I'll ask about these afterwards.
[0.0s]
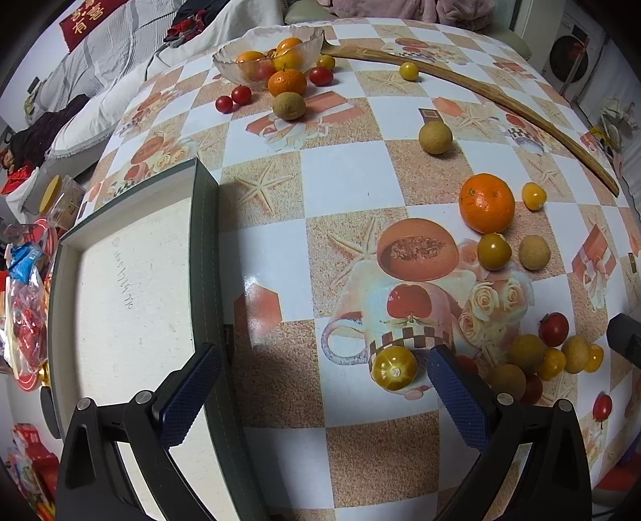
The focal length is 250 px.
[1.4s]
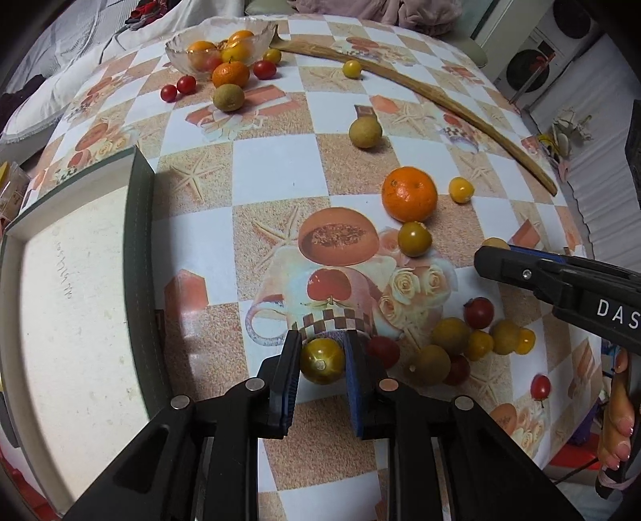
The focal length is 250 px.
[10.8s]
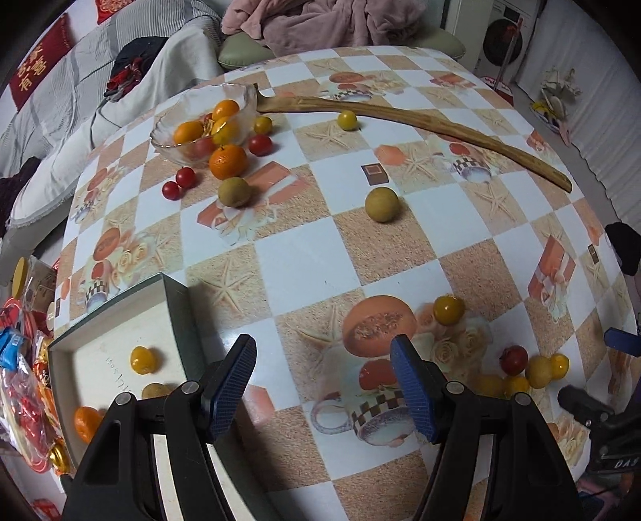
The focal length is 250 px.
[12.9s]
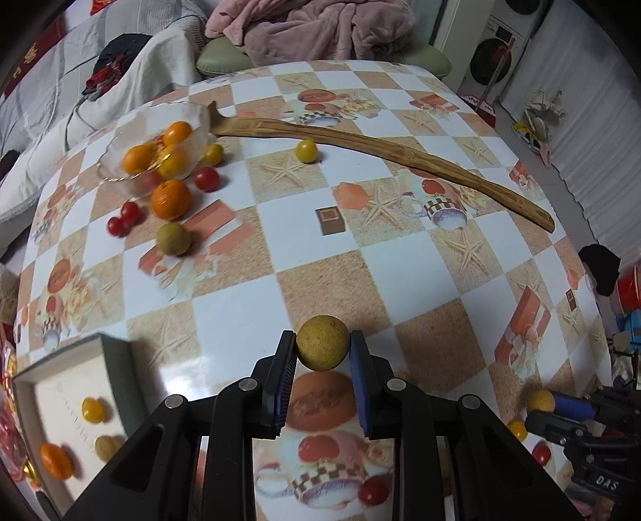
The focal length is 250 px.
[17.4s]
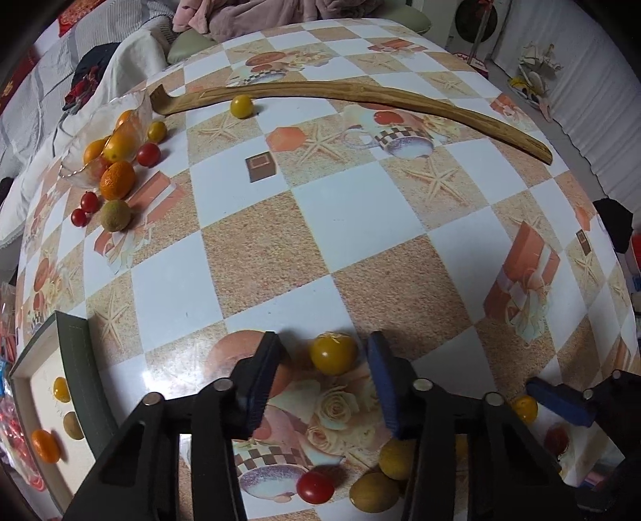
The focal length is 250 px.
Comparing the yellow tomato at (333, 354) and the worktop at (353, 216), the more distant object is the worktop.
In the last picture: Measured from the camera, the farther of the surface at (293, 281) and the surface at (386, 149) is the surface at (386, 149).
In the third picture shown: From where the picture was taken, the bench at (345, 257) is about 183 millimetres away.
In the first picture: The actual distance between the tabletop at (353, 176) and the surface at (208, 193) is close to 101 millimetres.
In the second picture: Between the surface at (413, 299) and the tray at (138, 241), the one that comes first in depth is the tray at (138, 241).
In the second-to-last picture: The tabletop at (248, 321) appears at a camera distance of 160 millimetres.
